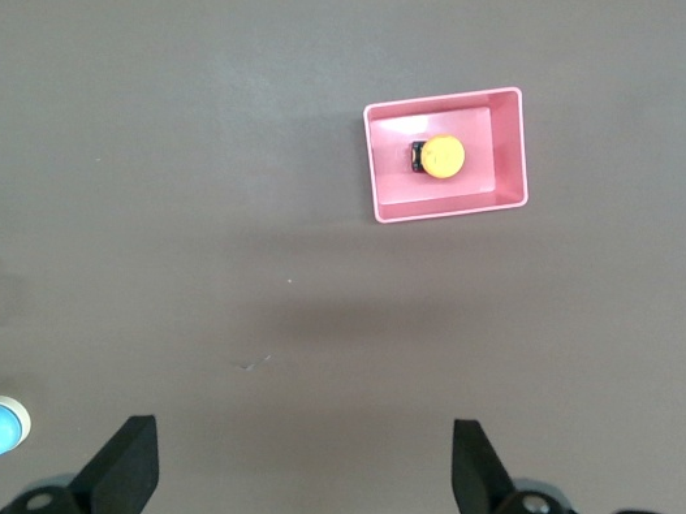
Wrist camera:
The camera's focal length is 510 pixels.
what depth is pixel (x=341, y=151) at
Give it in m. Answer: Around 0.529 m.
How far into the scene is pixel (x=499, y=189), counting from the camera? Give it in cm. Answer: Around 52.5 cm.
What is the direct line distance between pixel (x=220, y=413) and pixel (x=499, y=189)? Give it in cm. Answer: roughly 39.9 cm
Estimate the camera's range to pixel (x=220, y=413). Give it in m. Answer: Approximately 0.583 m.
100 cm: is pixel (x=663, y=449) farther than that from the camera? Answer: no
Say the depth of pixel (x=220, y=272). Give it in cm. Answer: 55.1 cm, roughly.
